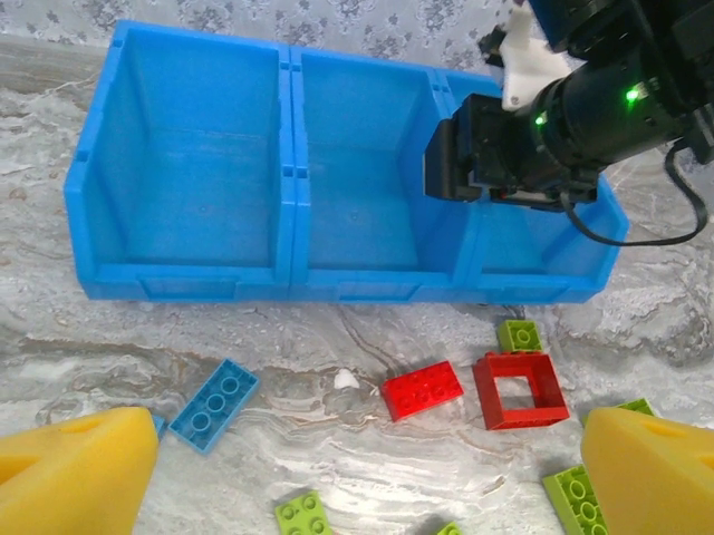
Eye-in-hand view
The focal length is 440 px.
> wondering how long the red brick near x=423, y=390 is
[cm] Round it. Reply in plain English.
I'd put the red brick near x=423, y=390 at 7 centimetres.
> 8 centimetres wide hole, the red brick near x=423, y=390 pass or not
Yes.
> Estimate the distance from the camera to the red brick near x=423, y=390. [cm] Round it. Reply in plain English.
That's 37 centimetres.
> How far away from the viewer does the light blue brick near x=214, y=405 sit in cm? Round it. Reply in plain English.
About 32 centimetres from the camera.
